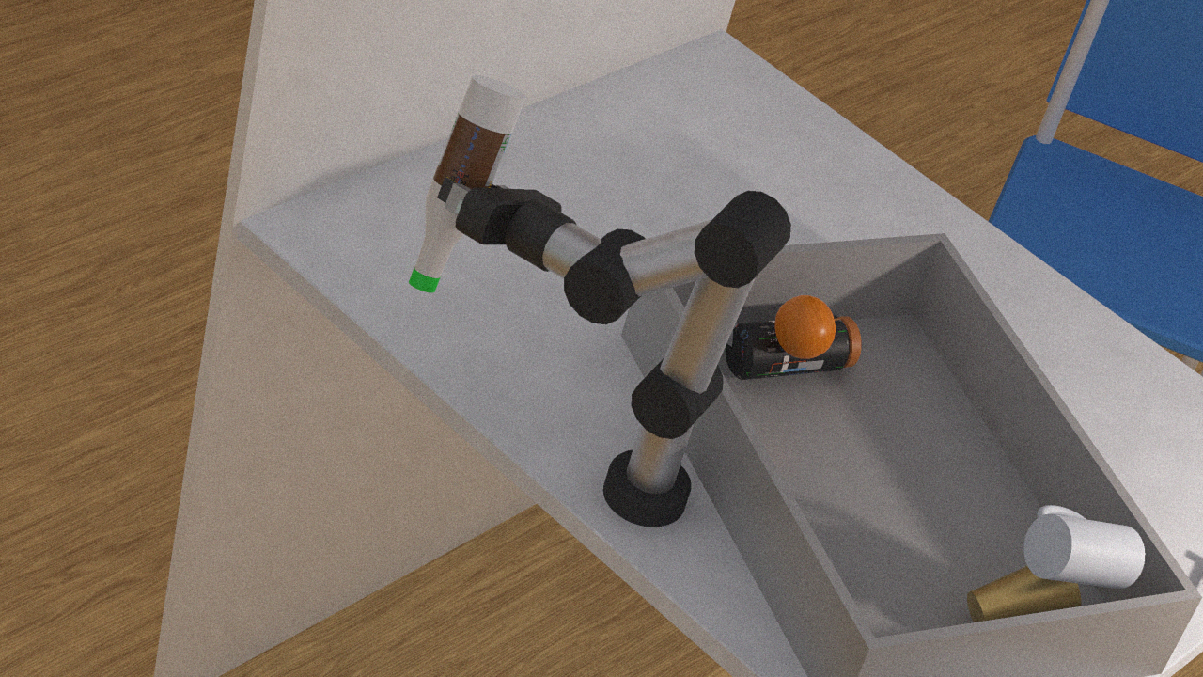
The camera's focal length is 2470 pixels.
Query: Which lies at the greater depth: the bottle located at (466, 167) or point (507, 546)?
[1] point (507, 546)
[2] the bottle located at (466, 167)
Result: [1] point (507, 546)
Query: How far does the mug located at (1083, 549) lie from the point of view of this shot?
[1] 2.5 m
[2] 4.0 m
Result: [1] 2.5 m
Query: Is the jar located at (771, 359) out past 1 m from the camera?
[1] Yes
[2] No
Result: [1] Yes
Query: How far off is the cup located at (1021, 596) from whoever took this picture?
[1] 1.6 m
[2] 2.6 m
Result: [2] 2.6 m
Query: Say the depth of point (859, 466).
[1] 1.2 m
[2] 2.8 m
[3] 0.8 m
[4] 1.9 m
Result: [2] 2.8 m
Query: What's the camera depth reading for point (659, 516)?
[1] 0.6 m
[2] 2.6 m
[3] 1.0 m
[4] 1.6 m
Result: [2] 2.6 m
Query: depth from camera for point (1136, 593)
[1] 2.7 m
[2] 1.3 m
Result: [1] 2.7 m
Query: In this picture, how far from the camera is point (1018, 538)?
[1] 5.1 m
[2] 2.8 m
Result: [2] 2.8 m
